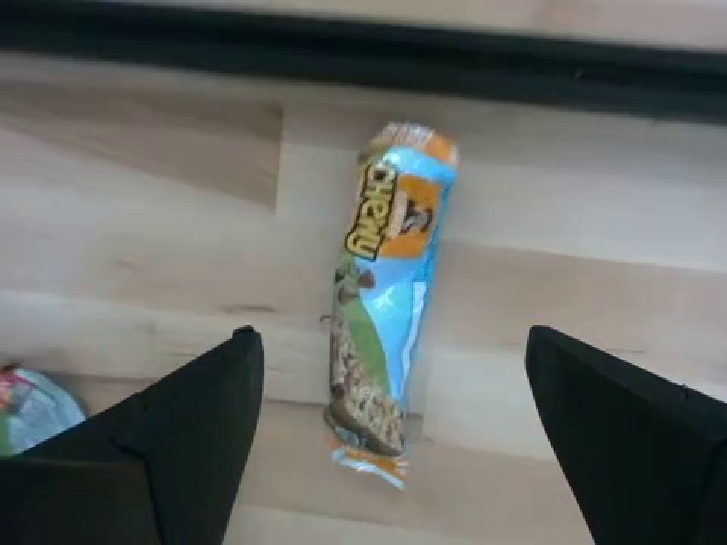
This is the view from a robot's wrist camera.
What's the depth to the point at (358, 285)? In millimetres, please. 179
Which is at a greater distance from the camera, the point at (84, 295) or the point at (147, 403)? point at (84, 295)
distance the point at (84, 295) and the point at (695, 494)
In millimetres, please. 219
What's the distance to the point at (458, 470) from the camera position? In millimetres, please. 210
